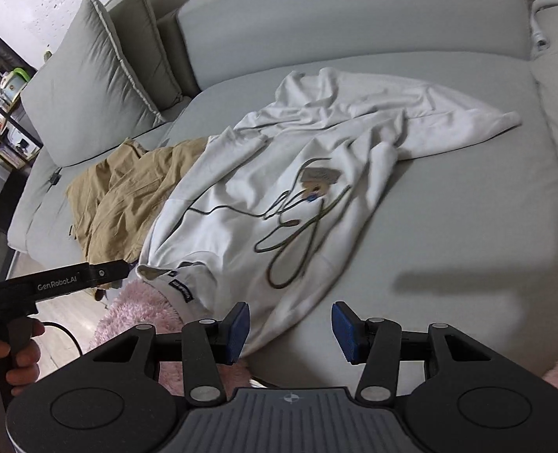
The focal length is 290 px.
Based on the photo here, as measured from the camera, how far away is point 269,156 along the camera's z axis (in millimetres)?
433

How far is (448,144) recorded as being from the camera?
314 mm

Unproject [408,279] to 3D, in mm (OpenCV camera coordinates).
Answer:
(116, 47, 241)

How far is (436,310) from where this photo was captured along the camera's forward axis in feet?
0.697

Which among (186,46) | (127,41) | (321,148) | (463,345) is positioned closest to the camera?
(463,345)

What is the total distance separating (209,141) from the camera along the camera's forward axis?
494 millimetres

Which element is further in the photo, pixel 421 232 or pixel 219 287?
pixel 219 287

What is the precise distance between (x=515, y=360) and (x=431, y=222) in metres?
0.159

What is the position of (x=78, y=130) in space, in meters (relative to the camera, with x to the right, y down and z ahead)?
(-0.670, -0.326, 0.773)

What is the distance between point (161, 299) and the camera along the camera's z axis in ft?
0.936

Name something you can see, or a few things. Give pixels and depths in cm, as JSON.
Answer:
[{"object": "sweatshirt", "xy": [268, 199], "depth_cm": 37.6}]

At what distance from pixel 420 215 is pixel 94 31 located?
83.3 centimetres

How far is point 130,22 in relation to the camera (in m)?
0.593

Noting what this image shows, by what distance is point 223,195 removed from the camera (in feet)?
1.311

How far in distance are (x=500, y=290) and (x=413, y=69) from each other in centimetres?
41.6

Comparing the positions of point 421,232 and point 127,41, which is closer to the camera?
point 421,232

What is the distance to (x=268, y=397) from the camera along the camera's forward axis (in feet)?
0.177

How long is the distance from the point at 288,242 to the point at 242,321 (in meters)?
0.178
